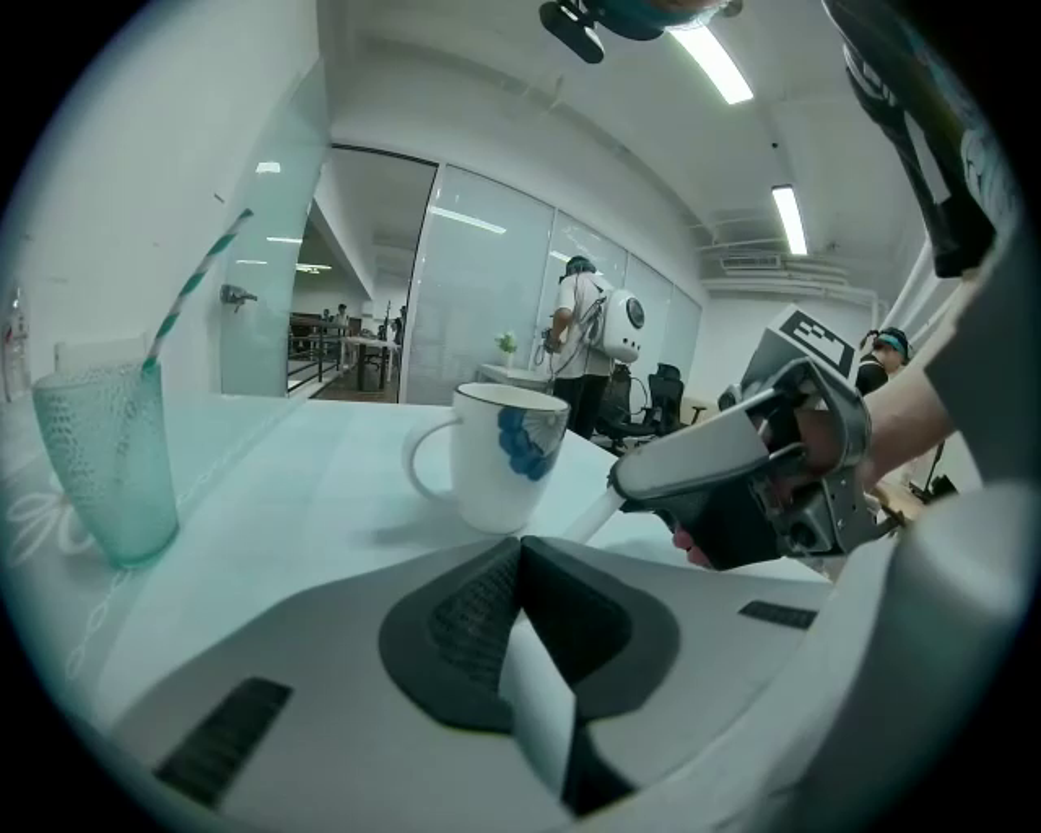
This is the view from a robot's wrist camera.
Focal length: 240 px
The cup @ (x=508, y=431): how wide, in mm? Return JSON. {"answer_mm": 83}
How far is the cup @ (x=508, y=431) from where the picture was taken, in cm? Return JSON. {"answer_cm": 13.1}
